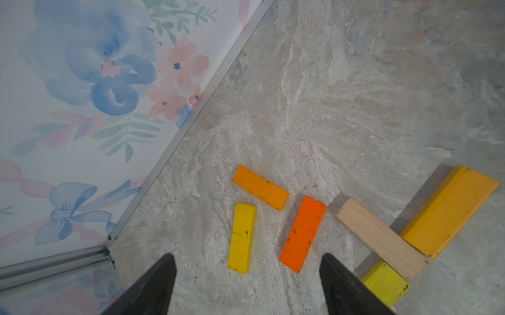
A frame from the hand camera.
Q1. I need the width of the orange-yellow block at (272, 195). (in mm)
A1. 27mm

